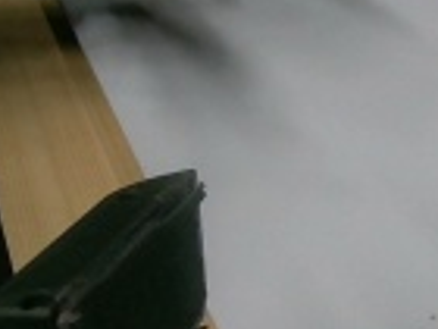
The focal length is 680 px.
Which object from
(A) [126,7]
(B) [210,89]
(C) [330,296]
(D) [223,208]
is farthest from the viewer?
(A) [126,7]

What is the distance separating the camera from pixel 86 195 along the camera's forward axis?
1.057 feet

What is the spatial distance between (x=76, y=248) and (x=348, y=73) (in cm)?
26.4

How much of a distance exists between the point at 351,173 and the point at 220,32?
140 mm

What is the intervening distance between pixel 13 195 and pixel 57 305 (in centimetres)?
27.7

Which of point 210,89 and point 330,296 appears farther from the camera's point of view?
point 210,89

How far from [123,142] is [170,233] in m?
0.261

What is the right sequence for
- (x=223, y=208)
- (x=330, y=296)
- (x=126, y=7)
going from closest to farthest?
(x=330, y=296)
(x=223, y=208)
(x=126, y=7)

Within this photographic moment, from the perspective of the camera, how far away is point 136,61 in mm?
373

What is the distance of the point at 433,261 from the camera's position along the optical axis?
22.9 cm

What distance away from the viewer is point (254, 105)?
0.323m

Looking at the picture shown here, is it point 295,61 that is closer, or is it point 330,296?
point 330,296

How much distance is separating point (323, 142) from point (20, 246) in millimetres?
132

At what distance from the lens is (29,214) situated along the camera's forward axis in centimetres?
32.2

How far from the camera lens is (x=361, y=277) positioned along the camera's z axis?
232 mm

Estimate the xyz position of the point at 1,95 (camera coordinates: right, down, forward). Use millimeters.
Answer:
(-112, -37, 407)

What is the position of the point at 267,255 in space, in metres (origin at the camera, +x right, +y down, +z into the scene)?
(0.018, 0.033, 0.251)

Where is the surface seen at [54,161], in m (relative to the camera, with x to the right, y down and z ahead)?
(-0.074, -0.001, 0.349)

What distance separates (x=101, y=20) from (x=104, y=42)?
2.5 cm

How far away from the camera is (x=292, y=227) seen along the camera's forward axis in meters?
0.258

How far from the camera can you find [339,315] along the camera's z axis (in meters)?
0.223

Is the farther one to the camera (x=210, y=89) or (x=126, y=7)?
(x=126, y=7)

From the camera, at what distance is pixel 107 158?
341mm
